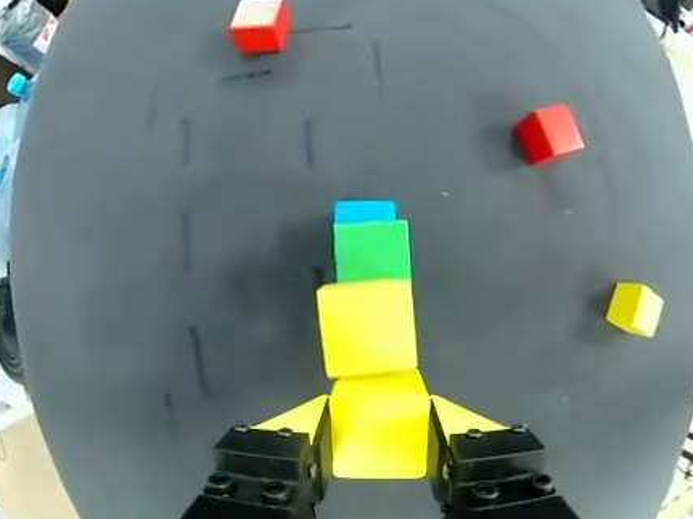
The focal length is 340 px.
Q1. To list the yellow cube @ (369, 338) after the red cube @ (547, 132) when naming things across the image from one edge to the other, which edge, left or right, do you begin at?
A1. Right

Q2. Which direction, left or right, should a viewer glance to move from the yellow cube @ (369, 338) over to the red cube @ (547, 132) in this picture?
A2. Right

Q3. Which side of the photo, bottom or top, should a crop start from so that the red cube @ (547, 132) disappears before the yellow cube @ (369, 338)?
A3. Top

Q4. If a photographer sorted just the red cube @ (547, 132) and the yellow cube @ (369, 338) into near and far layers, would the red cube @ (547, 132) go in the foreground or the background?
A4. The background

